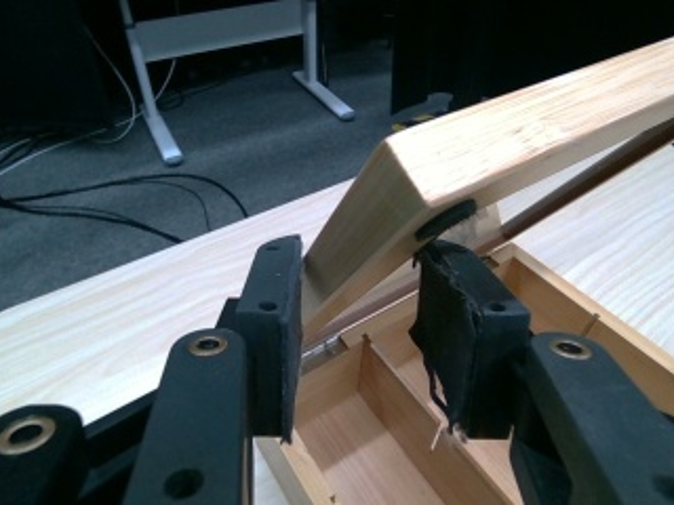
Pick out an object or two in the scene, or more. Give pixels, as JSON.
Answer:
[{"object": "lid", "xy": [550, 127]}]

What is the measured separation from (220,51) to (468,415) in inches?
101.46

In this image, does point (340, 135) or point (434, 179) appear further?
point (340, 135)

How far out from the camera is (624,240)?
0.474 metres

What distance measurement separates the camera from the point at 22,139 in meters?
1.857

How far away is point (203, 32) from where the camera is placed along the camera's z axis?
1.893m

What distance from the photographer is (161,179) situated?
165.7cm

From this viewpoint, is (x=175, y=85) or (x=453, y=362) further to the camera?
(x=175, y=85)

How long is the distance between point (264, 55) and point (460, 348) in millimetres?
2672

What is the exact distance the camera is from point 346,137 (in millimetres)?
1902

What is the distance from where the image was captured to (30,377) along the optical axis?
0.344m

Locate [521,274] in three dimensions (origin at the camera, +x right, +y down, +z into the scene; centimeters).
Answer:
(13.6, 1.6, 34.1)

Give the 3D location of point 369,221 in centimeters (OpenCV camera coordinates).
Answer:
(0.6, -0.6, 8.7)

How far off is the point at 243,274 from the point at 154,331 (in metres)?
0.094

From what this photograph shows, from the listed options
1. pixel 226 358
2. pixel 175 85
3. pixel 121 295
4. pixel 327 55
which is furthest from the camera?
pixel 327 55

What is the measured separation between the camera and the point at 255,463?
0.301m

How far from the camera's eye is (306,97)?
217.7 centimetres

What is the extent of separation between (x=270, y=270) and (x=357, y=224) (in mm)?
19
